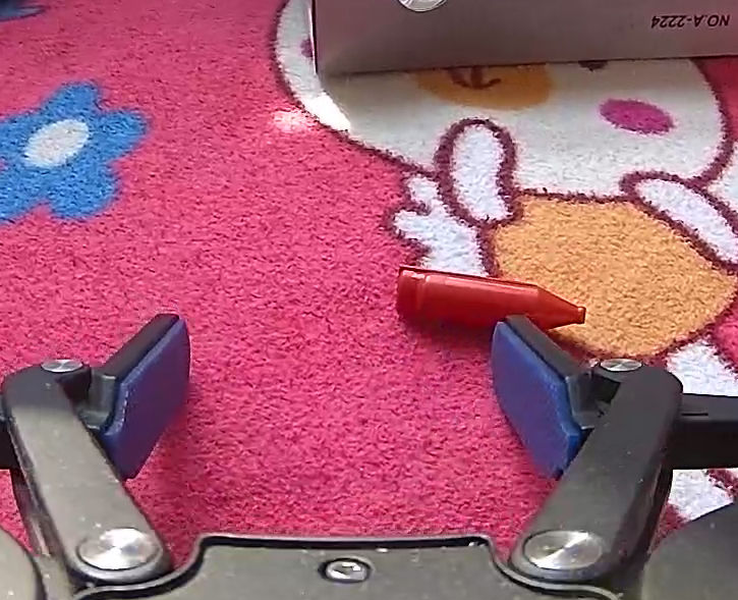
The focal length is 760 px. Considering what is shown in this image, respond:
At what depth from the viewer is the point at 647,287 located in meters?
0.189

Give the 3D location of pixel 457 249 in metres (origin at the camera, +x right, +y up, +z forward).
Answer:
(0.024, 0.013, 0.202)

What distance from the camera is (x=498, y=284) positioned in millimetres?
176

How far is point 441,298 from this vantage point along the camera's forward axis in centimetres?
17.7

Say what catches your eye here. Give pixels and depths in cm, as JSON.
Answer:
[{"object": "red crayon", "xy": [477, 297], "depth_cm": 17.6}, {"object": "white cardboard box", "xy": [616, 23], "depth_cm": 26.0}]

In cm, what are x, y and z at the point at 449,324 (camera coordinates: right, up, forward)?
(1.9, -0.6, 18.3)

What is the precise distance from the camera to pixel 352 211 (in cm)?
21.4

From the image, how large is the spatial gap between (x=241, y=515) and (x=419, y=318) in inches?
2.54

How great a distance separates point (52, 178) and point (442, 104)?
0.132m

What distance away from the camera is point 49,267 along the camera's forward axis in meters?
0.197

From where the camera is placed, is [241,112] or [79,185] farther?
[241,112]

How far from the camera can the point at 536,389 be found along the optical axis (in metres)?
0.122

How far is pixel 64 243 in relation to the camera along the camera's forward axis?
204mm

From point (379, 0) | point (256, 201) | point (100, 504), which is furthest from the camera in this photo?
point (379, 0)

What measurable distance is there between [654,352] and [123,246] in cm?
14.3

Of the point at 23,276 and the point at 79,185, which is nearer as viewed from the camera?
the point at 23,276

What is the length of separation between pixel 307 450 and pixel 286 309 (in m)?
0.042

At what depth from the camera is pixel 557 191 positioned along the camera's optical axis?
21.8cm
